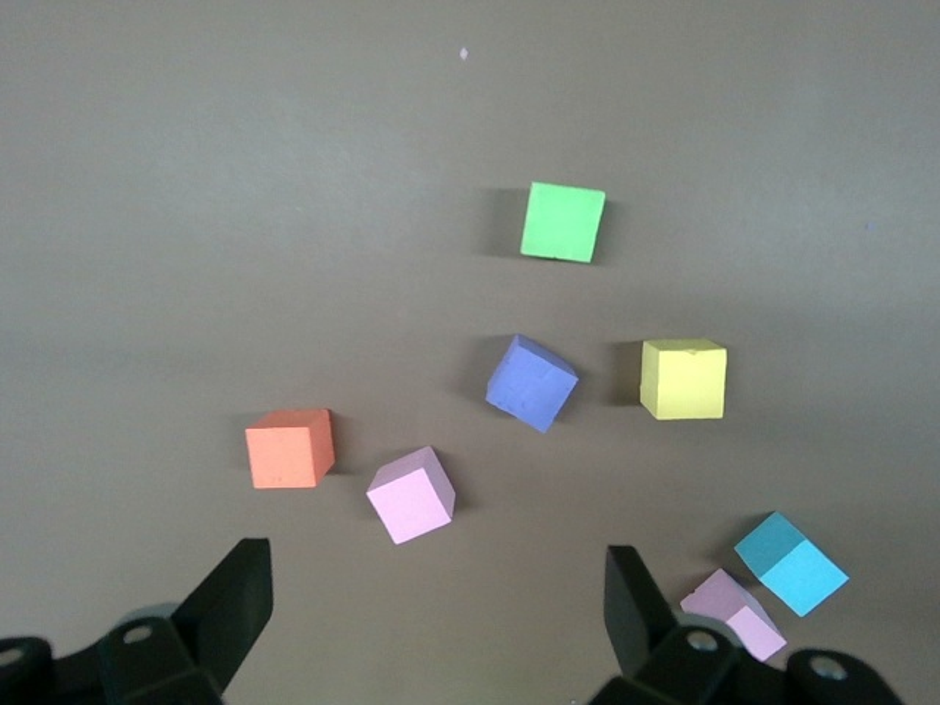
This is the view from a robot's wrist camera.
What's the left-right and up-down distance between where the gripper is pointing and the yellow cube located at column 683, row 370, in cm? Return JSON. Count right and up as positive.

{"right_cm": 19.4, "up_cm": 2.2}

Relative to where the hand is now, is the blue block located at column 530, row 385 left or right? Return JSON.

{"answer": "right"}

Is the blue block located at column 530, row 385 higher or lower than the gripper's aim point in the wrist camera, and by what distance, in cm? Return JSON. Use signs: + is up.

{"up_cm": 0.8}

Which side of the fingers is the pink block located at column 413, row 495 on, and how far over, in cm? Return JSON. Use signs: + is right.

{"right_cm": -4.7}

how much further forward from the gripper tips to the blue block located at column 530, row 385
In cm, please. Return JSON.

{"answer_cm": 34.6}

